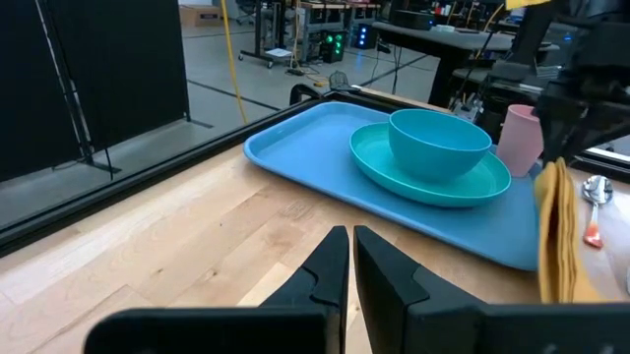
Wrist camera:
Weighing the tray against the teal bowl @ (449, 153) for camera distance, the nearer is the teal bowl.
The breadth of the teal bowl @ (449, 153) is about 12.6 cm.
